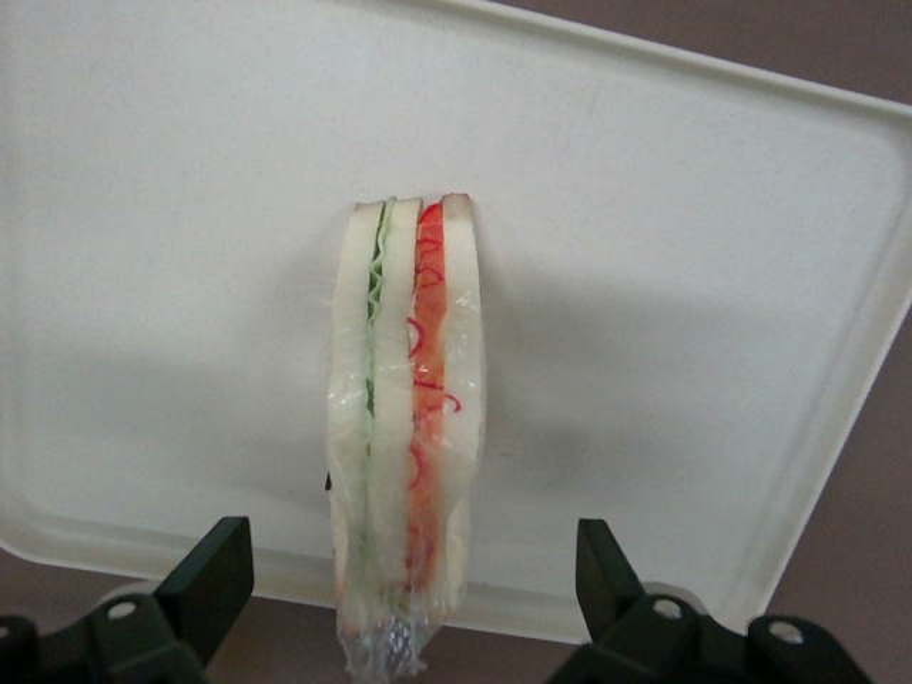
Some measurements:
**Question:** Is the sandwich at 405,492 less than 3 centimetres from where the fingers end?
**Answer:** yes

